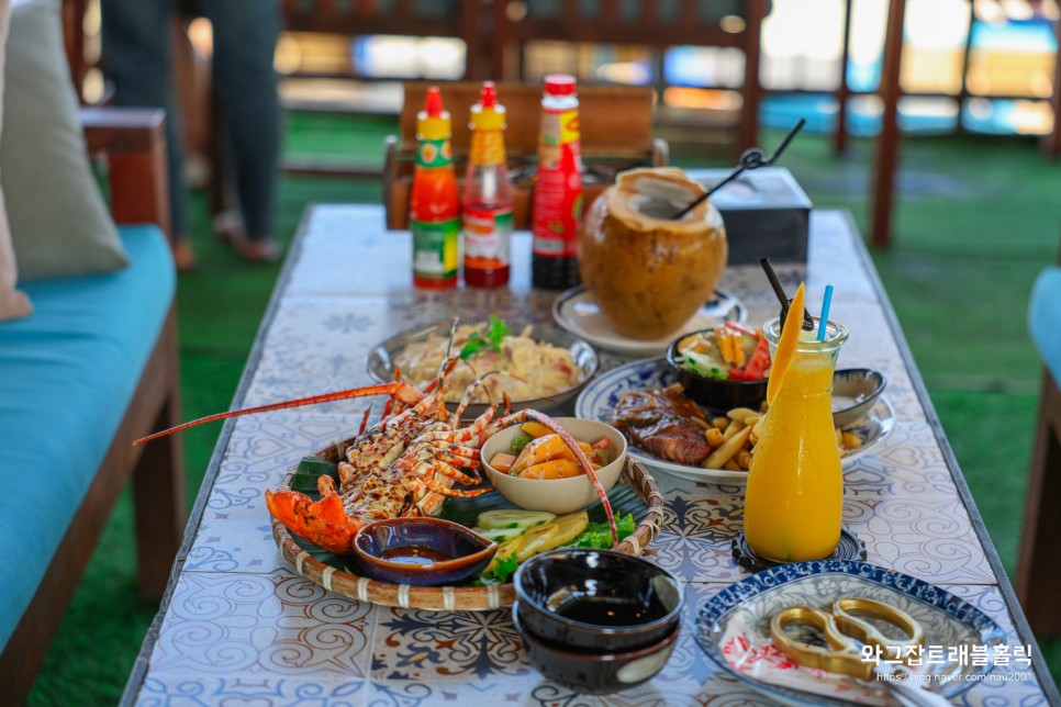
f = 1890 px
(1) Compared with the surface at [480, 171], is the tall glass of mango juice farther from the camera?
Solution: no
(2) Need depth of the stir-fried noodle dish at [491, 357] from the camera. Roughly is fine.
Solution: 1.7 m
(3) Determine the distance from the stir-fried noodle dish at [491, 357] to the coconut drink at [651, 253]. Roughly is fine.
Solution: 0.2 m
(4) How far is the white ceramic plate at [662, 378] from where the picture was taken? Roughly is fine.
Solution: 1.7 m
